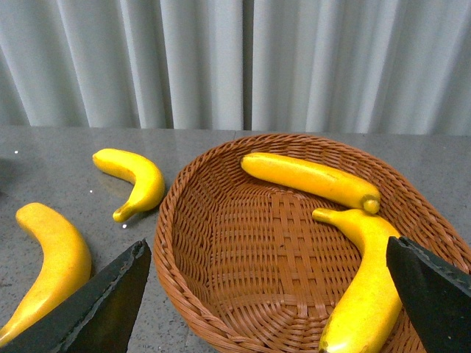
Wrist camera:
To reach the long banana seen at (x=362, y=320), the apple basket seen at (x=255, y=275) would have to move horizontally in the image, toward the right.
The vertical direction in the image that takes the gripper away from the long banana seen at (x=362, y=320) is up.
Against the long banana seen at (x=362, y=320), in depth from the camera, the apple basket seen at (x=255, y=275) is farther.
